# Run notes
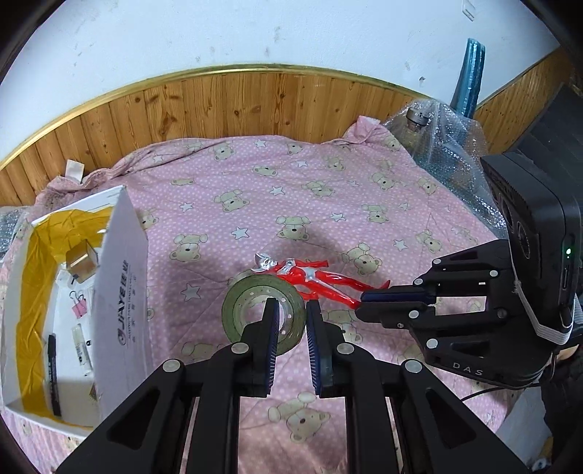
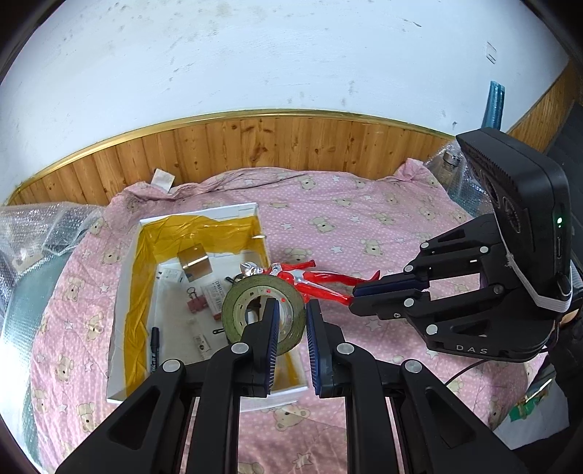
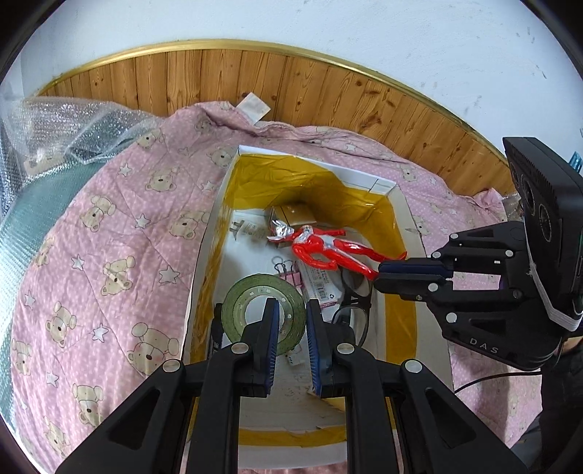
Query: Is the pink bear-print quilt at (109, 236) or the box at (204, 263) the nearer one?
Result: The box
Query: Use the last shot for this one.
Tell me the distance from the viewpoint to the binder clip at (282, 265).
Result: 30.6 cm
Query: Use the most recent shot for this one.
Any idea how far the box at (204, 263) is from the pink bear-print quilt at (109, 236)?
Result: 22.1 cm
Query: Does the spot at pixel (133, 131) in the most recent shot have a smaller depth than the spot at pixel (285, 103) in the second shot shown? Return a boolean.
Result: True
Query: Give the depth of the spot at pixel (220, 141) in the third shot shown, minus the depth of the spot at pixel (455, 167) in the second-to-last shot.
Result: -19.2 cm
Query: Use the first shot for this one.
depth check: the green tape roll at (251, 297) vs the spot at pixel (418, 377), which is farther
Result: The green tape roll at (251, 297)
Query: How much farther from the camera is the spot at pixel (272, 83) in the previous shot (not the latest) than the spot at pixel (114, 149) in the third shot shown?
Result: 11.2 cm
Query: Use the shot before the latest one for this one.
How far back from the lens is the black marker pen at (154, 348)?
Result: 28.2 cm
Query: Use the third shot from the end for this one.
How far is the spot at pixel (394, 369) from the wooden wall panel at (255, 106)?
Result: 57.0 cm
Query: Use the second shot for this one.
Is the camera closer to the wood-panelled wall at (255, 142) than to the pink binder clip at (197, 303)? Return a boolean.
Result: False
